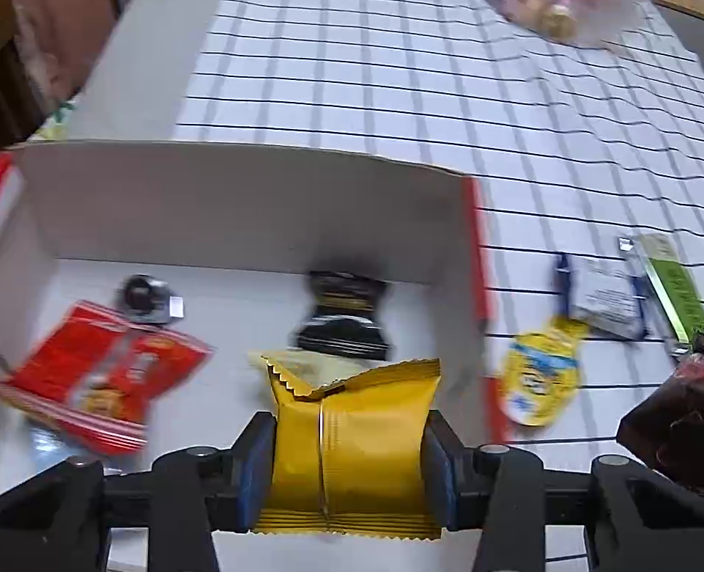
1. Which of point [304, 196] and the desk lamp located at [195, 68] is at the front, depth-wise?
Not in frame.
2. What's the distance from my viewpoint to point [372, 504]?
0.133 m.
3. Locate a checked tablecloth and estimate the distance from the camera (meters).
[412, 97], 0.503 m
